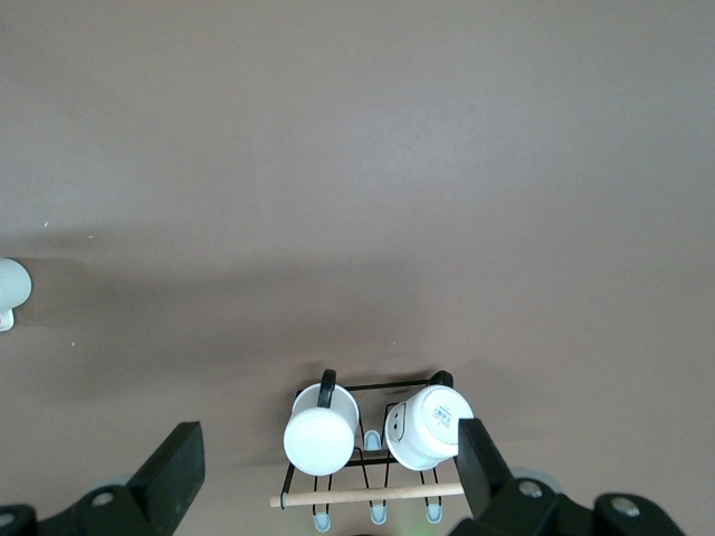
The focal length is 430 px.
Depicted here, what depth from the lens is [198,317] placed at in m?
0.653

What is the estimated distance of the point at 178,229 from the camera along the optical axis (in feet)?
2.070

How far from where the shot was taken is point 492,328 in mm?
651

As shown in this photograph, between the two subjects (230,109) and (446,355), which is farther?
(446,355)

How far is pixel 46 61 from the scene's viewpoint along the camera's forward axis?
1.946ft

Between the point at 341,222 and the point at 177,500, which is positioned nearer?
the point at 177,500

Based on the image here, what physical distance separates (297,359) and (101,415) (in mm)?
330

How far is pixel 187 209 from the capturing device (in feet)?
2.054

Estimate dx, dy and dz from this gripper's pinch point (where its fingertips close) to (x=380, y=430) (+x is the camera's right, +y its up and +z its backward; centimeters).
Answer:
(4.2, -19.3, -51.3)

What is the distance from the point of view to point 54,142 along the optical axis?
611 millimetres

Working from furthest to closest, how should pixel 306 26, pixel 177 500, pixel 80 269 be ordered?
pixel 80 269, pixel 306 26, pixel 177 500

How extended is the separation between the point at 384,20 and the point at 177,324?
528 millimetres

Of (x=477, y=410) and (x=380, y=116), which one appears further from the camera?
(x=477, y=410)

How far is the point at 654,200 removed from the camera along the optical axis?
24.23 inches

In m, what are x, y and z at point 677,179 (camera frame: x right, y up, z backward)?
(0.452, 0.129, -0.610)

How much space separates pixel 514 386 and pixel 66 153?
2.453 feet

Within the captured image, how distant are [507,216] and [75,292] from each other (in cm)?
65.3

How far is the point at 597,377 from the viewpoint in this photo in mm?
662

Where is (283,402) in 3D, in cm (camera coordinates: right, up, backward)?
(-12.0, -20.8, -67.4)

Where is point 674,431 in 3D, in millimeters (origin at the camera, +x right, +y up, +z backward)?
(495, -256, -676)

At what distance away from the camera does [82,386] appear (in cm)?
67.2

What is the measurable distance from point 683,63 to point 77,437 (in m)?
1.053

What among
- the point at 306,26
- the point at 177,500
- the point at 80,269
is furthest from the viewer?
the point at 80,269

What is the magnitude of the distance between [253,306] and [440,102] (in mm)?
399

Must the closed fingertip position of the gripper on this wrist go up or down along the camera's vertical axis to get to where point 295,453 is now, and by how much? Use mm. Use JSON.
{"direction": "down", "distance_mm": 162}

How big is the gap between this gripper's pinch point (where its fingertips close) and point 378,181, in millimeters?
490

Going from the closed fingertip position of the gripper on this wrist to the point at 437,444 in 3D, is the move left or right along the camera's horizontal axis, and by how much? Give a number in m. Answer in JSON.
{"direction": "right", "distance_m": 0.100}
